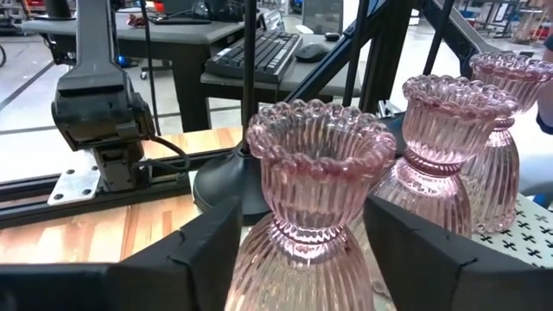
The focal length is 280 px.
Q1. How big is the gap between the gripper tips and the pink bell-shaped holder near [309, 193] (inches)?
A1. 1.6

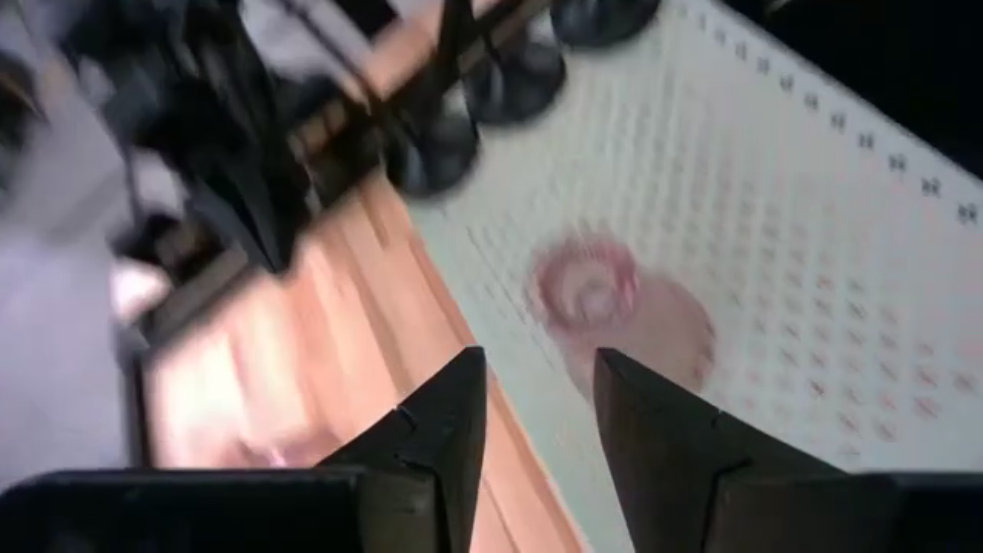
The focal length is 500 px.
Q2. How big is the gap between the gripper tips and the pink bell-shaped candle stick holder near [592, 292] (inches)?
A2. 11.8

